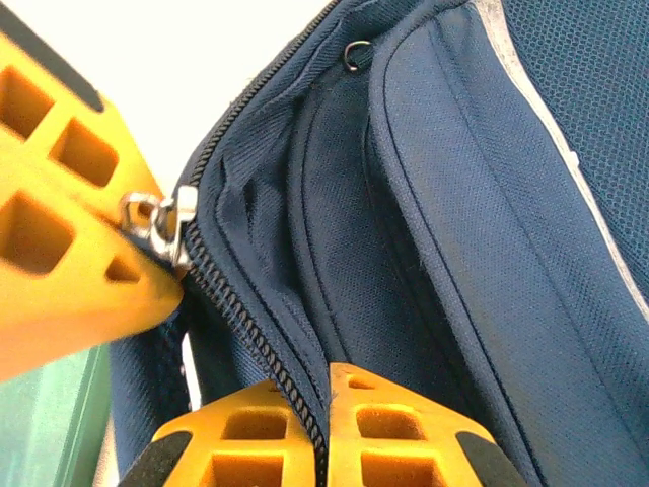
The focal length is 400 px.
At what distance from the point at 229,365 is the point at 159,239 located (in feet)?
0.16

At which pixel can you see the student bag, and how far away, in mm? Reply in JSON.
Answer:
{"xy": [436, 253], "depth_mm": 102}

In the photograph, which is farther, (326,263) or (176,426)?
(326,263)

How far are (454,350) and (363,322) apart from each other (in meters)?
0.03

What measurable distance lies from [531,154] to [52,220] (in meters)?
0.12

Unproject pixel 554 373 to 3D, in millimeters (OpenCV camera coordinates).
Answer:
(58, 33, 100)

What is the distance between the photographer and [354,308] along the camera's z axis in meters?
0.11

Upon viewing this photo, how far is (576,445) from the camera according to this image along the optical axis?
0.317ft

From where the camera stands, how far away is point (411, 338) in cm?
10.9

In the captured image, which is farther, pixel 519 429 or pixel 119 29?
pixel 119 29

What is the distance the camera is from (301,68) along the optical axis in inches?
4.17

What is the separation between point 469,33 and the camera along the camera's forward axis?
12.1cm

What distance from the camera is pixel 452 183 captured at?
10.8 centimetres

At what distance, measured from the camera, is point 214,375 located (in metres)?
0.10

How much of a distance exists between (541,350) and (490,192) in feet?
0.14

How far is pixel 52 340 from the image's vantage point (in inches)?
2.44

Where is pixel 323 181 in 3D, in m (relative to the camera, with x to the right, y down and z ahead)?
(0.001, -0.017, 0.116)

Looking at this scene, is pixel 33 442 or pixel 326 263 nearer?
pixel 326 263
